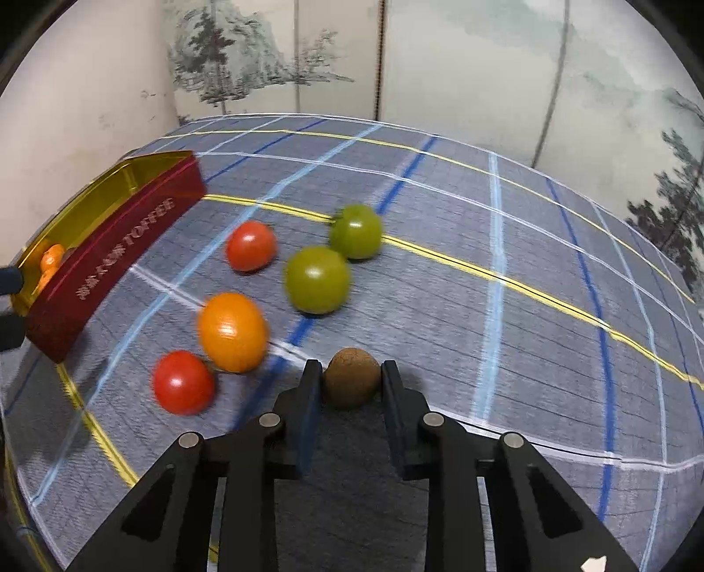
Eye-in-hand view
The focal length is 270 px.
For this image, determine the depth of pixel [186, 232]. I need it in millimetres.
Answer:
Around 202 mm.
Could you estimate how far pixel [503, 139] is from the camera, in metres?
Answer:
Maybe 0.576 m.
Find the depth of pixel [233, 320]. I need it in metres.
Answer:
The depth is 0.112 m.
